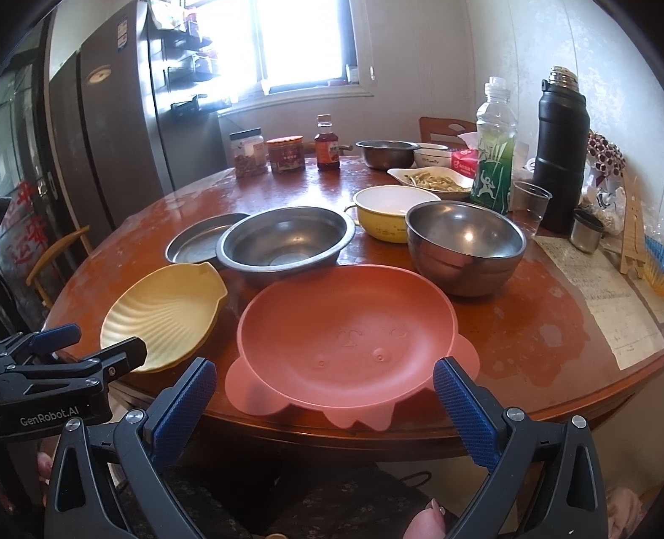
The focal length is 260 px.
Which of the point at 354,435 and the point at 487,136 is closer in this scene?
the point at 354,435

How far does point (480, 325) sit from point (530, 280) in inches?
4.49

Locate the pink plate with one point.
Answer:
(346, 333)

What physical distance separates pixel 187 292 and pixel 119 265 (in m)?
0.229

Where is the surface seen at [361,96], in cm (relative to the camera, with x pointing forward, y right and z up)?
(122.2, 16.9, 97.6)

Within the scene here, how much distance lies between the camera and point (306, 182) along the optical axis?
22.26 inches

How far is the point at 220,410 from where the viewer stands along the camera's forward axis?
14.9 centimetres

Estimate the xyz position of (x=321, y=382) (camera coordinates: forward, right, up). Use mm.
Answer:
(163, -7, -76)

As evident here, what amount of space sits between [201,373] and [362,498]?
26.7 centimetres

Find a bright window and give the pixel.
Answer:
(304, 38)

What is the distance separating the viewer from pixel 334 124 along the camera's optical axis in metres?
1.332

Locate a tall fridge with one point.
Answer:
(100,135)

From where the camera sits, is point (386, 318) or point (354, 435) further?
point (386, 318)

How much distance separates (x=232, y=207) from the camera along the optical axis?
1.567 ft

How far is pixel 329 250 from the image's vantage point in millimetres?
224

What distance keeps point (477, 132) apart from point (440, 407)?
0.377 meters

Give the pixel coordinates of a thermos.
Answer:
[561, 152]

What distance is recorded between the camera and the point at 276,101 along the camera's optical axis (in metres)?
1.259

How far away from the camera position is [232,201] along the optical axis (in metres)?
0.509

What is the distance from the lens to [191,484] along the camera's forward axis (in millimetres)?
190
